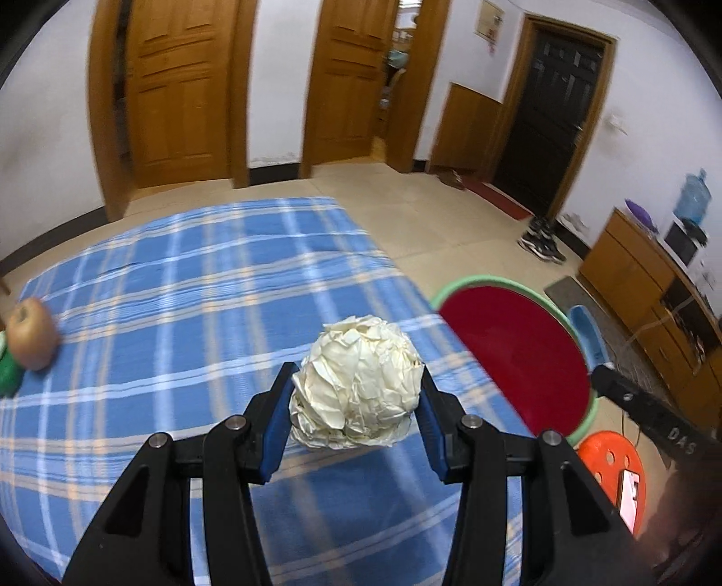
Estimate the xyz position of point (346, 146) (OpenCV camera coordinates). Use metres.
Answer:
(-0.090, -1.274, 2.087)

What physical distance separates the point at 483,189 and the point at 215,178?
2296 mm

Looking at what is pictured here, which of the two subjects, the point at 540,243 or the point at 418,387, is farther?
the point at 540,243

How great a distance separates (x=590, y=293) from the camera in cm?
135.2

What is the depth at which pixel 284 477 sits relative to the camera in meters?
0.14

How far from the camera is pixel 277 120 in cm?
137.4

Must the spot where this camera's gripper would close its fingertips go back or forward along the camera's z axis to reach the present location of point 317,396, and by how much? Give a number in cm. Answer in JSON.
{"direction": "back", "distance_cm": 4.6}

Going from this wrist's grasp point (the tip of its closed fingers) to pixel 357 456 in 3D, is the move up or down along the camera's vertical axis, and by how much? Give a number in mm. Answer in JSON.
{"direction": "down", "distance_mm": 68}

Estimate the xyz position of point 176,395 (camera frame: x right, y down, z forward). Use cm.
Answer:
(-13.3, 7.2, 16.3)

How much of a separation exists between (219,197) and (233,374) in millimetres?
1630

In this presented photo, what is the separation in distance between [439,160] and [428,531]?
2580 mm

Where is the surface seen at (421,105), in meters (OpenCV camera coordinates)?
(0.495, -1.490, 1.724)

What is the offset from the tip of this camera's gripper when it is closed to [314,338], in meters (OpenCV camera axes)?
(-0.035, -0.002, 0.092)

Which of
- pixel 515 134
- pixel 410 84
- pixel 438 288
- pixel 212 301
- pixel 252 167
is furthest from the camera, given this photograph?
pixel 515 134

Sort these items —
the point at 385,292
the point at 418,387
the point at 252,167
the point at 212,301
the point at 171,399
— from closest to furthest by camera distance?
the point at 418,387
the point at 171,399
the point at 212,301
the point at 385,292
the point at 252,167

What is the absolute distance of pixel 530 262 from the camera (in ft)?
4.85

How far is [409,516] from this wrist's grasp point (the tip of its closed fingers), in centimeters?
10.9

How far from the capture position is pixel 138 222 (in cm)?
120.8

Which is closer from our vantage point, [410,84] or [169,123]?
[169,123]

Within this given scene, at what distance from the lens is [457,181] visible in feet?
6.89

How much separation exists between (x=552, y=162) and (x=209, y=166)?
279.9 centimetres

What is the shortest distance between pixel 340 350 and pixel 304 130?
182.2cm

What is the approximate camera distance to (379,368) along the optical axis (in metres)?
0.09

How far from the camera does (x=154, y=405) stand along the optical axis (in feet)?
0.50

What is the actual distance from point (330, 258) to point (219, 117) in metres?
1.75

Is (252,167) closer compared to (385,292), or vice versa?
(385,292)

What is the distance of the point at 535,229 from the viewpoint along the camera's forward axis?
179.4 centimetres
